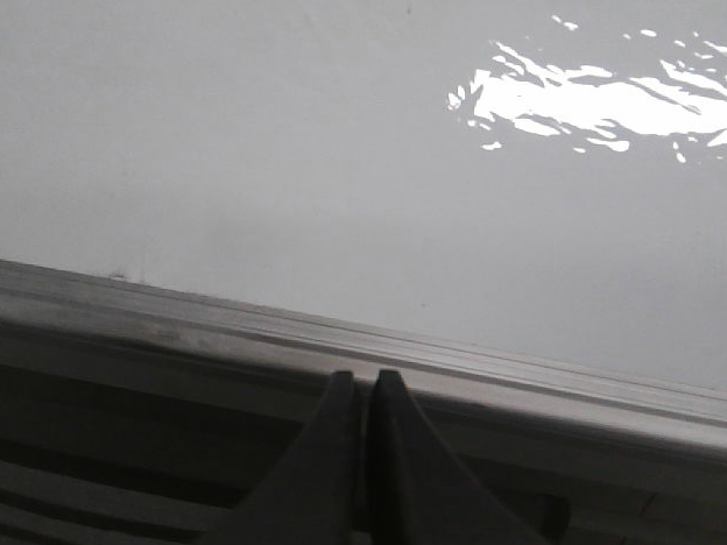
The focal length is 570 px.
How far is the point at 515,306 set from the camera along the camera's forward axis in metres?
0.19

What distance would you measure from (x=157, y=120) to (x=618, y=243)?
16.2cm

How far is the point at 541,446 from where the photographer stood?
182 millimetres

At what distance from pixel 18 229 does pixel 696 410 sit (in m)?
0.23

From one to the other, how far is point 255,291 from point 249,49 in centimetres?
8.7

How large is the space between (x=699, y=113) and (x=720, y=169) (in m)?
0.02

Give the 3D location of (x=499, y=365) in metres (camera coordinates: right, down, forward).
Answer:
(0.043, 0.029, 0.184)

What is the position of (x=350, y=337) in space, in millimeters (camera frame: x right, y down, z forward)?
(-4, 21, 188)

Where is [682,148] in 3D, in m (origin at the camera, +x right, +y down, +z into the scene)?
(0.106, -0.041, 0.191)

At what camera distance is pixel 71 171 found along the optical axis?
201 millimetres

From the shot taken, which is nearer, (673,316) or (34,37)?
(673,316)

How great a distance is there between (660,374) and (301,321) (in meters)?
0.12

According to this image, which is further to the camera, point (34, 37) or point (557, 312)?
point (34, 37)

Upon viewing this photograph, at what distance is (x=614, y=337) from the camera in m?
0.18

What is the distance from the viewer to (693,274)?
7.30 inches

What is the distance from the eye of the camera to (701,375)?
0.18 metres

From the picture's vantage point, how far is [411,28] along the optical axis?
0.20 m

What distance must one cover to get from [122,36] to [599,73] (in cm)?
16.9

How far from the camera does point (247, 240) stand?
195mm

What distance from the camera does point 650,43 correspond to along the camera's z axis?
0.643 feet
